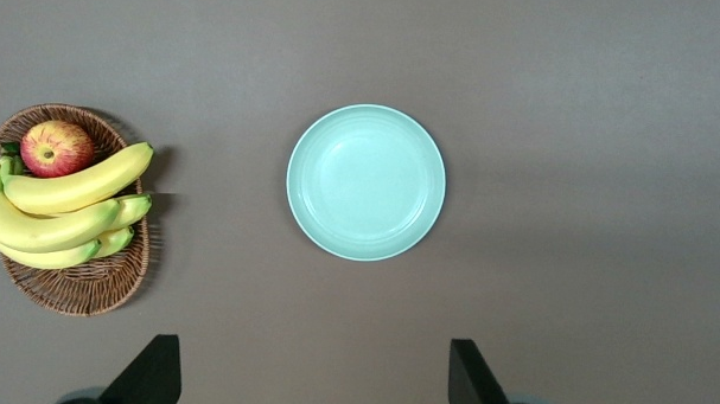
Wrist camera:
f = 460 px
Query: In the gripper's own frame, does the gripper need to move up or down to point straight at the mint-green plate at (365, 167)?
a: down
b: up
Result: b
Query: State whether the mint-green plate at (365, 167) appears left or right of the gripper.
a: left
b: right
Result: b
